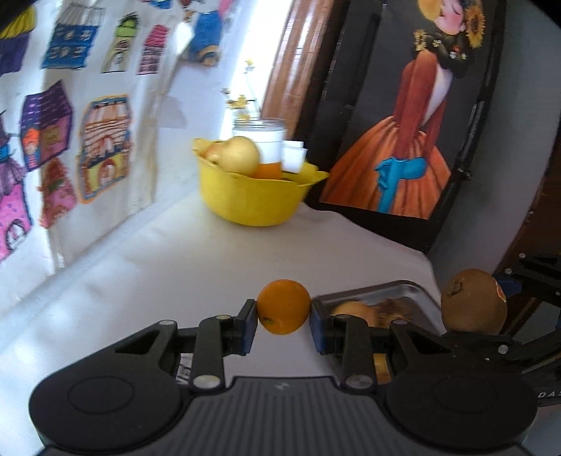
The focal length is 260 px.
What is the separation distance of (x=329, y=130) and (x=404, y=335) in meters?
0.70

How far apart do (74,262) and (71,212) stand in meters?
0.06

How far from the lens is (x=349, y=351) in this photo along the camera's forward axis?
7.6cm

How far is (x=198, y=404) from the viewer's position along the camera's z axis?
47 millimetres

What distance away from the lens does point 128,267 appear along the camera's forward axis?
26.0 centimetres

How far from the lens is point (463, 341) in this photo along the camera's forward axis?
13.2 cm

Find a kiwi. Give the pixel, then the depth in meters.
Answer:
(473, 305), 0.134 meters

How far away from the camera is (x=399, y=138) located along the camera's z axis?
75.7cm

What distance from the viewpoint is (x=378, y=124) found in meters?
0.71

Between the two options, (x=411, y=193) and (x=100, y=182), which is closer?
(x=100, y=182)

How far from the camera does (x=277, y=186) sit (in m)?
0.33

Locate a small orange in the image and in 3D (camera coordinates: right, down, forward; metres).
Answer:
[284, 306], at (0.001, 0.035, 0.142)

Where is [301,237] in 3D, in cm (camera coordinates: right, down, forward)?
(3.0, -0.8, 42.0)

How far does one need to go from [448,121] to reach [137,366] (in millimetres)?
1104

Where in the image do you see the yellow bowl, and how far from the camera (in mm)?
(255, 196), 343 mm

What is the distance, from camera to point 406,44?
55.9 cm

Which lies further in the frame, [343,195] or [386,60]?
[343,195]

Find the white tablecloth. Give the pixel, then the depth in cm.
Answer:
(175,267), 28.7 cm

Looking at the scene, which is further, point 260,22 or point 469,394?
point 260,22

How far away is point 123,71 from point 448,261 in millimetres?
1527

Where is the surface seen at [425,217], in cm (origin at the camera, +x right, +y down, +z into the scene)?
(63.7, -11.6, 103.5)

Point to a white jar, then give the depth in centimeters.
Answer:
[261,140], 33.7 centimeters

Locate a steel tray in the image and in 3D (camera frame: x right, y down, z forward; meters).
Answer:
(403,289), at (0.172, 0.067, 0.339)
